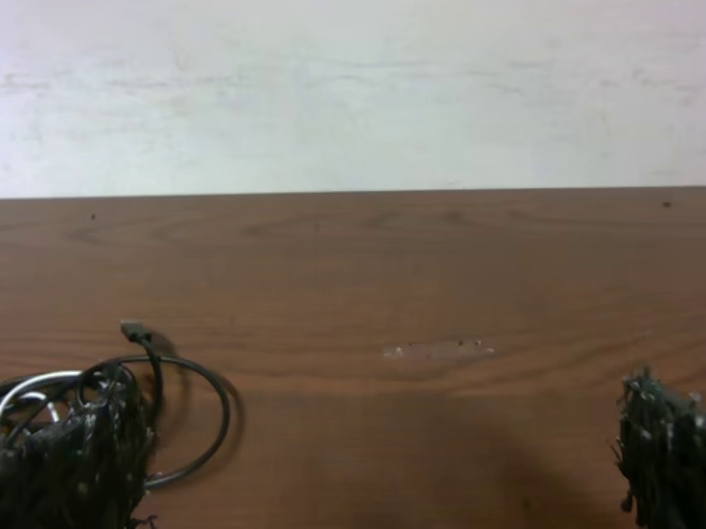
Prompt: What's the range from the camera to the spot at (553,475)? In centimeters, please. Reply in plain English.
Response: The distance between the lens and the spot at (553,475) is 26.1 centimeters.

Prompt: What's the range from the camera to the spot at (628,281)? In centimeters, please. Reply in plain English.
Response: The distance between the lens and the spot at (628,281) is 41.1 centimeters.

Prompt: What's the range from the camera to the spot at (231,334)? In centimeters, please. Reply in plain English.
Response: The distance between the lens and the spot at (231,334) is 38.9 centimeters.

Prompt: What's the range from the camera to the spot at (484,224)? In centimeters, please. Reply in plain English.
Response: The distance between the lens and the spot at (484,224) is 52.2 centimeters.

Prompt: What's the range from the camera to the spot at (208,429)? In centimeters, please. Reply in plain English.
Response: The distance between the lens and the spot at (208,429) is 30.9 centimeters.

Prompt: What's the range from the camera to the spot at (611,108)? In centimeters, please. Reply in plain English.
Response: The distance between the lens and the spot at (611,108) is 55.1 centimeters.

